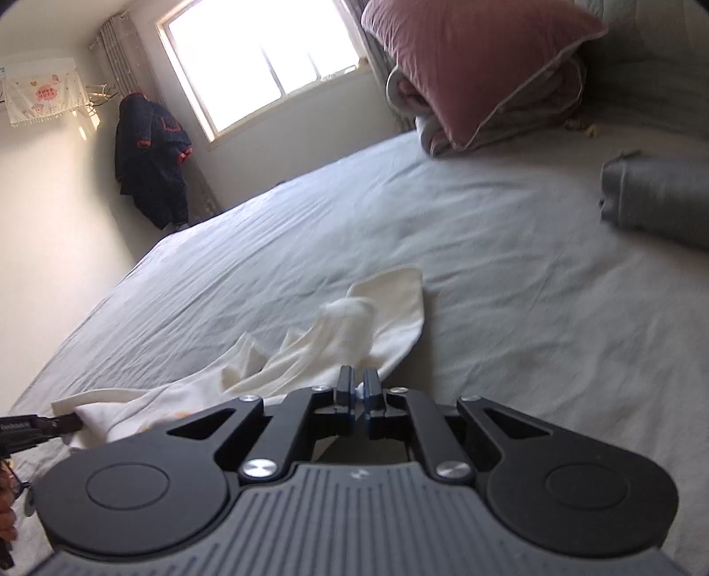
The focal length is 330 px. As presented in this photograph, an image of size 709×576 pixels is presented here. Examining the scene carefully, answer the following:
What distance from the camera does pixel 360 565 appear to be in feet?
0.113

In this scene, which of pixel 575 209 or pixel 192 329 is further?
pixel 192 329

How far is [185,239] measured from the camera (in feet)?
4.571

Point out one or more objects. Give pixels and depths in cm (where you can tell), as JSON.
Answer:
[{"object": "window", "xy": [262, 62]}, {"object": "dark coat", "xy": [151, 160], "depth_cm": 194.3}, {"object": "folded grey garment", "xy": [656, 200]}]

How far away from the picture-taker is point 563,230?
11.37 inches

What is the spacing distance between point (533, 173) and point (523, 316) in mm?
310

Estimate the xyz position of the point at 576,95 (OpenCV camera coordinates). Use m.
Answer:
(0.517, -0.467, 0.542)

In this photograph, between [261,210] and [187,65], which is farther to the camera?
[187,65]

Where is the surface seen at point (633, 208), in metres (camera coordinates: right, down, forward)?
(0.252, -0.078, 0.213)

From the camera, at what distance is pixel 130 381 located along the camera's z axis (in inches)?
16.53

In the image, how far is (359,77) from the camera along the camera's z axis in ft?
6.513

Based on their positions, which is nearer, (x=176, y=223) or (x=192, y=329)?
(x=192, y=329)

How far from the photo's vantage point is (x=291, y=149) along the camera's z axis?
230.9cm

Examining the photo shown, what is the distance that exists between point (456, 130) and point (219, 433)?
659 mm

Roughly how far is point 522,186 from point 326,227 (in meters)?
0.356

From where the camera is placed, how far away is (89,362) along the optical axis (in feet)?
1.960

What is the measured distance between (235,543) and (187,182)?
284.5cm

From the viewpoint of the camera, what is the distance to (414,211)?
0.488 metres
